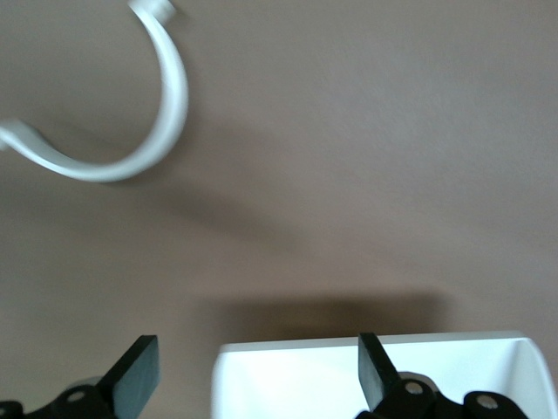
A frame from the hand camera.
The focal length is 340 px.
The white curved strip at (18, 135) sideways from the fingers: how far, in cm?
Left 22 cm
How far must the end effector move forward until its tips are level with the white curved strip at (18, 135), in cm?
14 cm
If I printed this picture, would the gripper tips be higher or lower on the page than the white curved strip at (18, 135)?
Lower
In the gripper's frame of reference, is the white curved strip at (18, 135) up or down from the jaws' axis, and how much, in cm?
Up 12 cm
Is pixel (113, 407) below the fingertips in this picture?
Yes
